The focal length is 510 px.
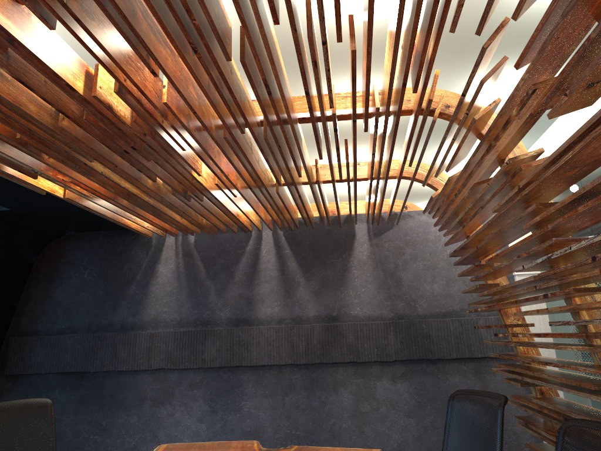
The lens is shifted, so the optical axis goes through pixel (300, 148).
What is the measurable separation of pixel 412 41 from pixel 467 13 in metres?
1.15

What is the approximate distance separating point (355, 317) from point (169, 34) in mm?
4962

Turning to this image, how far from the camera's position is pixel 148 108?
121 inches

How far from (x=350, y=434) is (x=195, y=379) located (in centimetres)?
196

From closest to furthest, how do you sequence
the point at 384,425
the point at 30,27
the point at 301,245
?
the point at 30,27, the point at 384,425, the point at 301,245

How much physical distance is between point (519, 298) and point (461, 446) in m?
1.17

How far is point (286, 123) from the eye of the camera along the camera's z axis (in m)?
3.61

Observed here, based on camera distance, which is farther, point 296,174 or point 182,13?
point 296,174

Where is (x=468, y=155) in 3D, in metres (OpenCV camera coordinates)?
(2.02, 0.09, 6.17)

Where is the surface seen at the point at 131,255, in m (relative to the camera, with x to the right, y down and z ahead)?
(-2.26, 1.44, 6.90)

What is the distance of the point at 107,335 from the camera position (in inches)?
258

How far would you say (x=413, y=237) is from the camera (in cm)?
660

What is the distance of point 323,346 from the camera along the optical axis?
6.25 m

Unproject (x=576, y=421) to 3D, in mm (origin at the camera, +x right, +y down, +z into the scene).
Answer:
(1217, 1205, 2273)

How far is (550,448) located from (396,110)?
336 centimetres

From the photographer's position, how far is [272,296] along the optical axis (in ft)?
21.4

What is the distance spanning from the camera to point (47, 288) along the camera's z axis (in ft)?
22.5

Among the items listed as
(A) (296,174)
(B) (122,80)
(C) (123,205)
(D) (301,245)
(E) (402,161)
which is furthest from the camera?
(D) (301,245)

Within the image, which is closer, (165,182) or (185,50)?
(185,50)

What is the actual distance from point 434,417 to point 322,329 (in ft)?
5.22

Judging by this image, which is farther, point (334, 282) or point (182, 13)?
point (334, 282)

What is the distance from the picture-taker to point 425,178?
4.53 metres

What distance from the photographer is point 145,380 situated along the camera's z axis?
635cm
